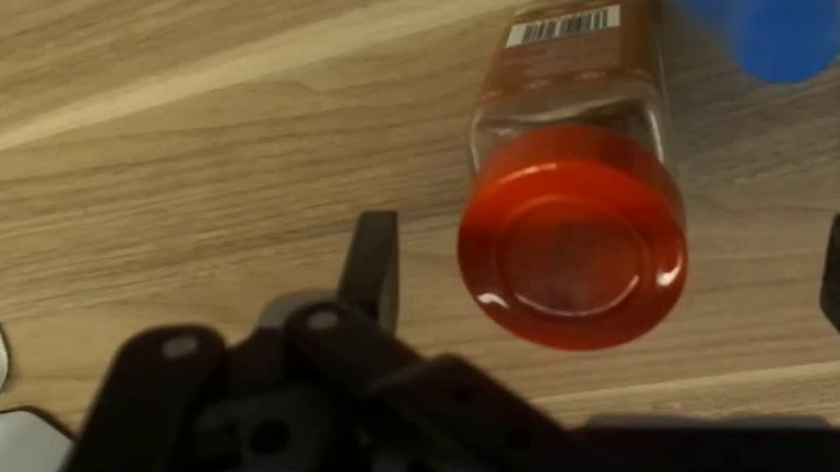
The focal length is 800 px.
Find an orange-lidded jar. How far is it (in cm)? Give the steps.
Location: (574, 252)
Edges: (475, 183), (669, 160)
Size in pixels = sqrt((669 - 475)^2 + (183 - 160)^2) = 195 px
Physical size: about 3.8 cm
Depth = focal length * physical size / size in pixels = 800 * 3.8 / 195 = 15.6 cm
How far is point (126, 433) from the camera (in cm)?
9.1
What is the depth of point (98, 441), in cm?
9.0
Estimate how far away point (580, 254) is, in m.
0.149
